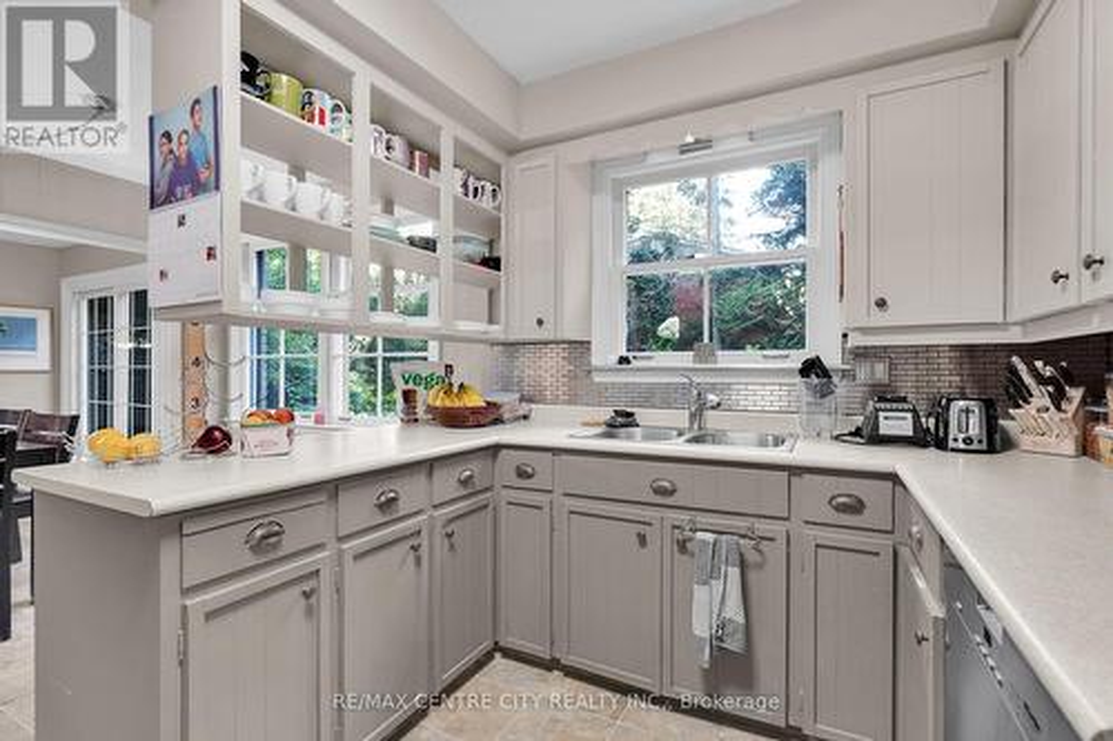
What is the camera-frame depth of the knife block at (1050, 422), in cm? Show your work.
Edges: (1008, 423), (1084, 423)
Physical span across the view ≈ 23.1 cm
Apparent span = 1084 − 1008 = 76 px
Focal length ≈ 540 px
Depth = focal length × physical span / apparent span = 540 × 23.1 / 76 = 164.1 cm
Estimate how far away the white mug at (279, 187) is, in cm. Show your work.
Edges: (277, 170), (277, 208)
Physical span across the view ≈ 12.1 cm
Apparent span = 208 − 170 = 38 px
Depth = focal length × physical span / apparent span = 540 × 12.1 / 38 = 171.9 cm
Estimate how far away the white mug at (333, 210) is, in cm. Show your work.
Edges: (334, 191), (334, 225)
Physical span across the view ≈ 11.9 cm
Apparent span = 225 − 191 = 34 px
Depth = focal length × physical span / apparent span = 540 × 11.9 / 34 = 189.0 cm
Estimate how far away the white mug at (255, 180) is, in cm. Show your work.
Edges: (255, 160), (250, 198)
Physical span across the view ≈ 12.3 cm
Apparent span = √((255 − 250)² + (198 − 160)²) = 38 px
Depth = focal length × physical span / apparent span = 540 × 12.3 / 38 = 174.8 cm
